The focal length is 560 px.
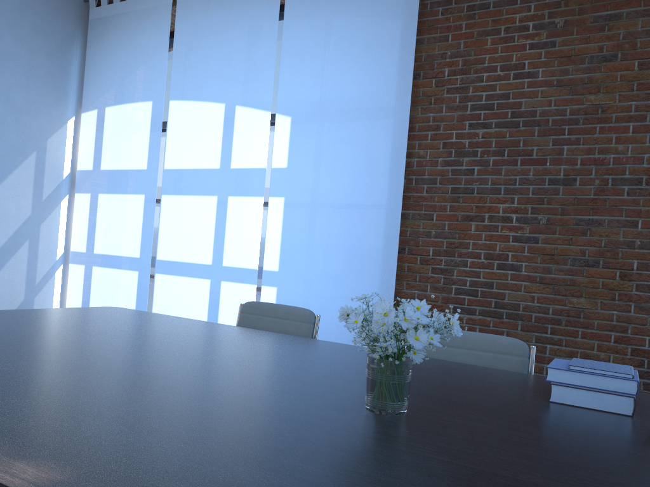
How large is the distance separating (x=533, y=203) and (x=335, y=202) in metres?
1.48

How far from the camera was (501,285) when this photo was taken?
3882 millimetres

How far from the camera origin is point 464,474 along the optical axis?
1032 mm

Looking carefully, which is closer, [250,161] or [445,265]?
[445,265]

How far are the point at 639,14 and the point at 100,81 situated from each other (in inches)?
194

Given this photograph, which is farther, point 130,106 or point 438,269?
point 130,106

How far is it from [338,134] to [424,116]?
70cm

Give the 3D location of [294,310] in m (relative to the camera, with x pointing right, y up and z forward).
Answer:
(-0.16, -0.24, 3.03)

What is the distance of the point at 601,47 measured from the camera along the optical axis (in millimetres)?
3627

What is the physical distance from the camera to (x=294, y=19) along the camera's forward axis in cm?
471

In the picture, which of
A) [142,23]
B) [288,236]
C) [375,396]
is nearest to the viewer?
[375,396]

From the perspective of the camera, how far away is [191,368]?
177 centimetres

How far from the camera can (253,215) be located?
15.9ft

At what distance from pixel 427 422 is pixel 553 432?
306 millimetres

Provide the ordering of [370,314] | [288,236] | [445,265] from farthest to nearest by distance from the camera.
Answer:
[288,236] → [445,265] → [370,314]

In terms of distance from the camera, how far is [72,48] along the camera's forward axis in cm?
598

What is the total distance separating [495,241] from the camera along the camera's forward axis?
12.8 ft

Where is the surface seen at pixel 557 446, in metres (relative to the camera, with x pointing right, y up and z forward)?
(0.52, -0.40, 1.25)

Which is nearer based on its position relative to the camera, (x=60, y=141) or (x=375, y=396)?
(x=375, y=396)

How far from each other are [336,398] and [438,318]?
1.16 ft

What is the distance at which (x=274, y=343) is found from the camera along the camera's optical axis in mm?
2422

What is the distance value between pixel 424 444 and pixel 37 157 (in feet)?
18.8

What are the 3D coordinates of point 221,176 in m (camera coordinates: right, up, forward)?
(-0.92, 0.80, 5.04)
